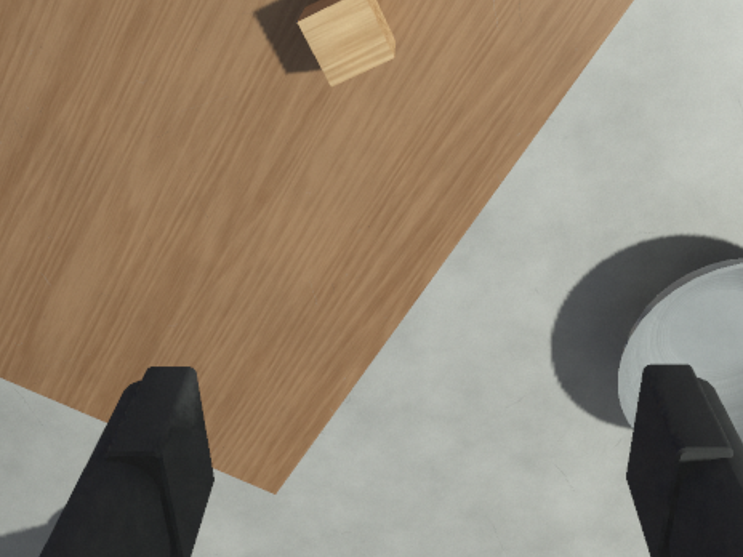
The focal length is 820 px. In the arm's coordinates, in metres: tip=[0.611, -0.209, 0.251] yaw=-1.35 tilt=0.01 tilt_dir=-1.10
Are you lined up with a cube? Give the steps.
Cube: at (348, 32)
Spot straight below the gripper: (412, 20)
Error right in the image ≈ -0.031 m
Error up in the image ≈ 0.002 m
Image right, in the arm's axes = (cos(yaw), sin(yaw)) = (cos(-1.35), sin(-1.35)) = (0.219, -0.976)
Image up, in the arm's axes = (-sin(yaw), cos(yaw)) = (0.976, 0.219)
Move = error right * image right + error up * image up = -0.031 * (0.219, -0.976) + 0.002 * (0.976, 0.219) = (-0.005, 0.031) m
Target = tip + move = (0.611, -0.209) + (-0.005, 0.031) = (0.606, -0.178) m
Length of the move = sqrt((-0.005)^2 + 0.031^2) = 0.031 m
Lined up (within 0.02 m)? 0.031 >= 0.02, so no
